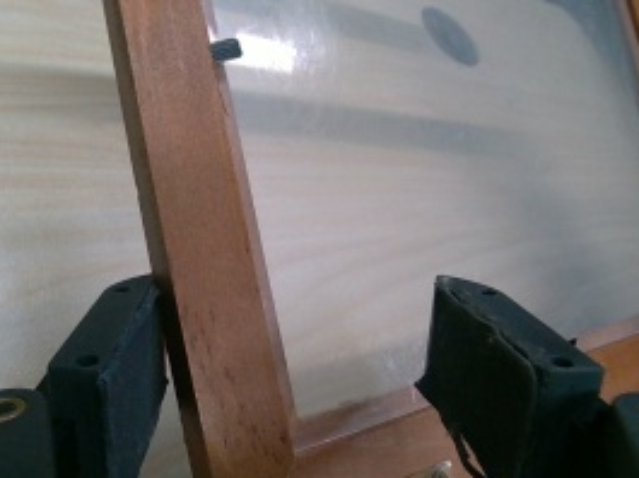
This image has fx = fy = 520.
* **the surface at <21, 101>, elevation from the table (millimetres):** 0
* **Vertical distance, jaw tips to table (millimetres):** 50
